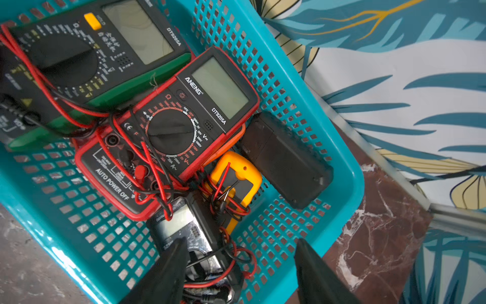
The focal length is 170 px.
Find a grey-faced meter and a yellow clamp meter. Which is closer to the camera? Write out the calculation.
Grey-faced meter: at (181, 223), depth ≈ 18.7 cm
Yellow clamp meter: at (236, 178), depth ≈ 22.6 cm
Depths: 18.7 < 22.6
Closer to the camera: grey-faced meter
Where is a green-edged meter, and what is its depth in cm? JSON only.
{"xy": [105, 52], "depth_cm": 15.5}
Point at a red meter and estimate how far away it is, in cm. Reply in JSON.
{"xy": [178, 126], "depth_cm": 17.4}
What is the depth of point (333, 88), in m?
0.305
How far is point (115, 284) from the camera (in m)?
0.145
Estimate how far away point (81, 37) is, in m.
0.150
